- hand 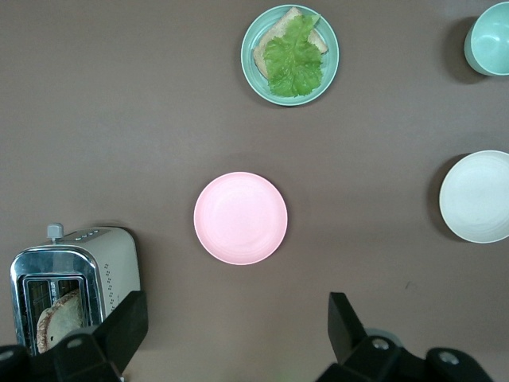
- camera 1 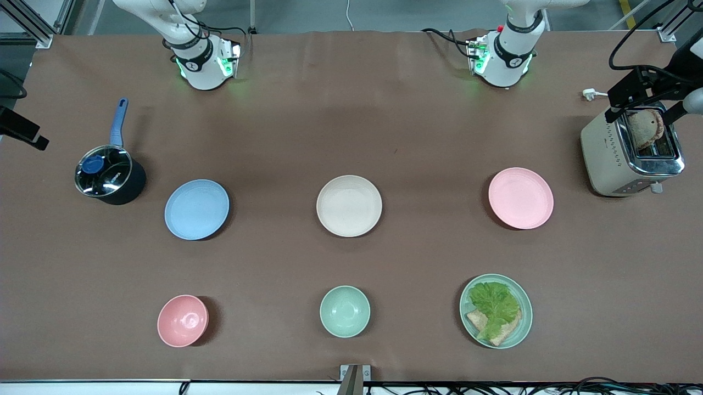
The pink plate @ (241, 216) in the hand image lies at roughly 0.665 metres from the camera.
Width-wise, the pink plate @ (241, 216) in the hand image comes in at 0.199 metres.
